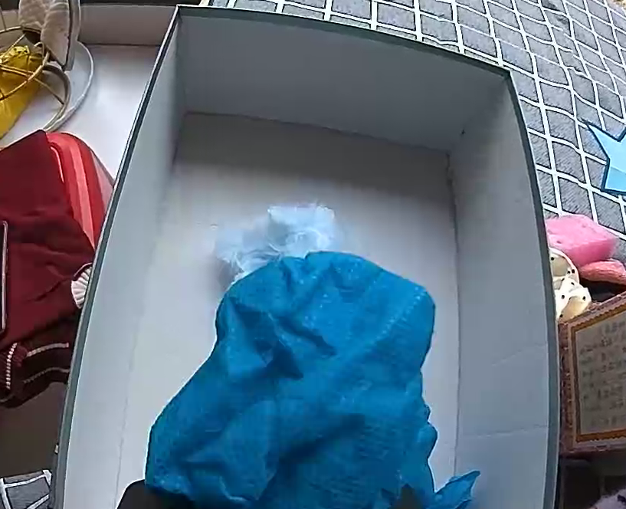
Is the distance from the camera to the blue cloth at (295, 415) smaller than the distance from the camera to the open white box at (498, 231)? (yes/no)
Yes.
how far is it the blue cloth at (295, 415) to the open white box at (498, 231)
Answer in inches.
Looks like 9 inches.
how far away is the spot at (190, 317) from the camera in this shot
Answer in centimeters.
The camera is 27 centimeters from the spot at (190, 317).
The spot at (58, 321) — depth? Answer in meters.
The depth is 0.47 meters.
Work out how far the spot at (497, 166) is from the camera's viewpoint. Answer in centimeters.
It's roughly 27 centimeters from the lens.
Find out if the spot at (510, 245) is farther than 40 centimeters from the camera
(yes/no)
No.
